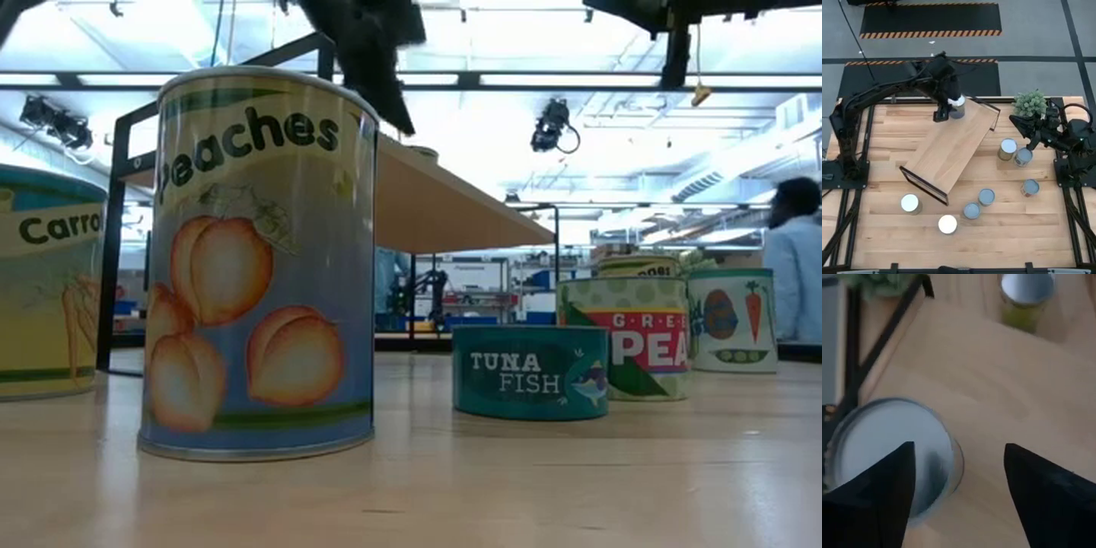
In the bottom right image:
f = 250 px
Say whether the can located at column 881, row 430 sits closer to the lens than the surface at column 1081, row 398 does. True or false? true
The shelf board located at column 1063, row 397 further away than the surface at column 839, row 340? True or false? false
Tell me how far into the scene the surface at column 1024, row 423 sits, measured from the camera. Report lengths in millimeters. 221
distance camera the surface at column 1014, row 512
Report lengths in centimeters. 20.5
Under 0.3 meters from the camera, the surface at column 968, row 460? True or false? true
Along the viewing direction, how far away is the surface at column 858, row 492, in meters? 0.060
